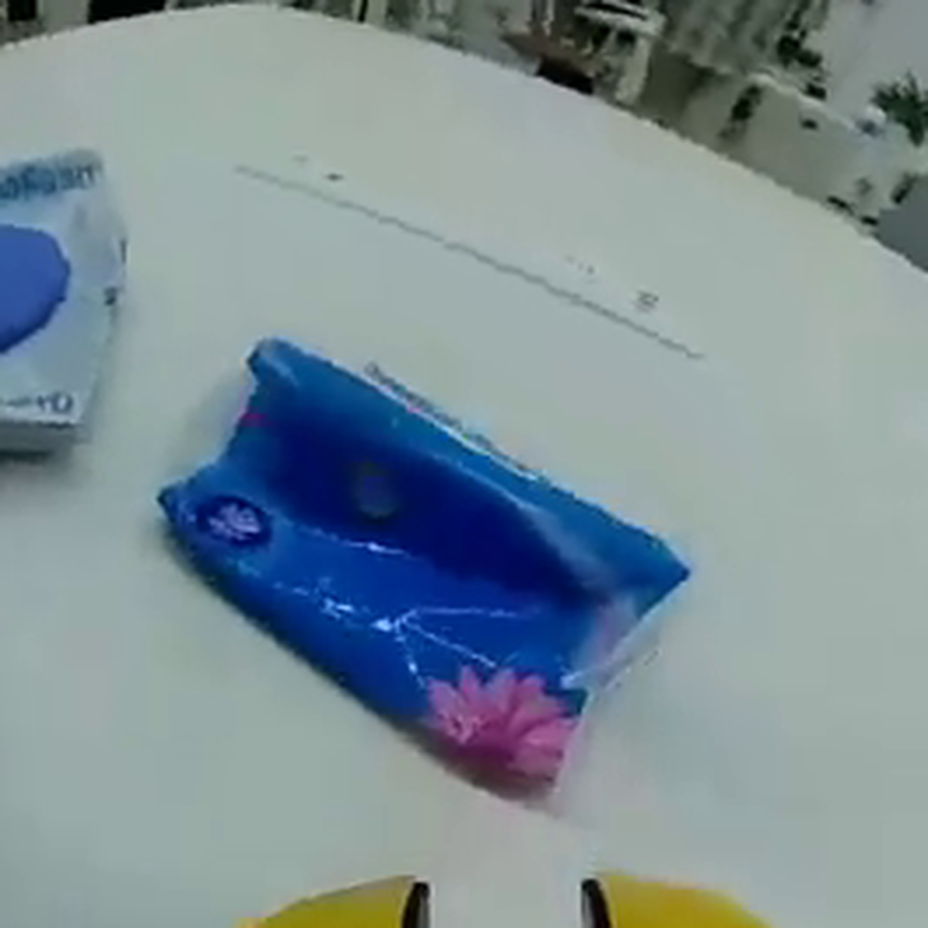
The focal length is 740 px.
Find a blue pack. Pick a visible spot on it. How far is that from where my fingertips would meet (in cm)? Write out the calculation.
Where the fingertips would meet: pixel (564, 871), depth ≈ 12.8 cm
Blue pack: pixel (421, 565), depth ≈ 20.0 cm
Forward = object depth − fingertip depth = 20.0 − 12.8 = 7.2 cm
Right of the fingertips ≈ -3.3 cm
Down from the fingertips ≈ -5.6 cm
Straight-line distance = √(forward² + right² + down²) = √(7.2² + (-3.3)² + (-5.6)²) = 9.7 cm
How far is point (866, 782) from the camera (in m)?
0.21
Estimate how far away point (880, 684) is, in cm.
24.8
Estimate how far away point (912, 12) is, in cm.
340.8
